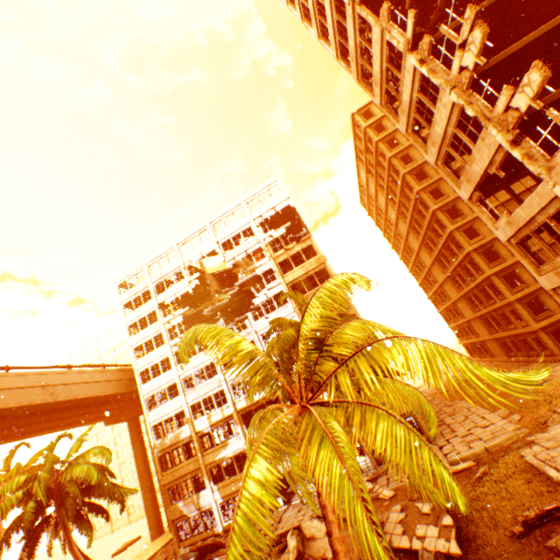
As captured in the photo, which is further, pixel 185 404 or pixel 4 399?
pixel 185 404

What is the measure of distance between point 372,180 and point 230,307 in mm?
30808

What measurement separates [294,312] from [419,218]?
879 inches

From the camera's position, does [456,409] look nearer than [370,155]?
Yes

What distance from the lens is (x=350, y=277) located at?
4480 mm

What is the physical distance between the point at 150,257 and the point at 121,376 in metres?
14.8

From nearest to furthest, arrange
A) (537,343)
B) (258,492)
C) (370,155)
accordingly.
(258,492)
(537,343)
(370,155)

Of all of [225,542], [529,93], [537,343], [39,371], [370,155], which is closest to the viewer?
[529,93]

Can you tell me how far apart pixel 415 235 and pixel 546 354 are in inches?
820

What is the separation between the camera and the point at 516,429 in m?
17.5

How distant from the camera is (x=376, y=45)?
52.1 feet

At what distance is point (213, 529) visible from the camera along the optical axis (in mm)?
25375

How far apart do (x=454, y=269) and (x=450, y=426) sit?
2005cm

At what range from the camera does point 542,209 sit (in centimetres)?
1160

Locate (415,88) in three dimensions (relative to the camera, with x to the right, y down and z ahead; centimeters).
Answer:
(724, -1024, 1499)

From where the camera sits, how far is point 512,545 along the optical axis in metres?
9.30

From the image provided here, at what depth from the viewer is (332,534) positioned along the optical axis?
459 cm

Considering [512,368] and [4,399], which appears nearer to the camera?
[4,399]

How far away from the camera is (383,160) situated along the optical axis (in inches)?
1490

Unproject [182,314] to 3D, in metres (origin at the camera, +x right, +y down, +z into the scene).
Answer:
(-11.38, 4.03, 32.66)

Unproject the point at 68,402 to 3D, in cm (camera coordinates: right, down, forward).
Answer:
(-2107, 1226, 2792)

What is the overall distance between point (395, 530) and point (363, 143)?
137 feet

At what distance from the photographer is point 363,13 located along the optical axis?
15617mm
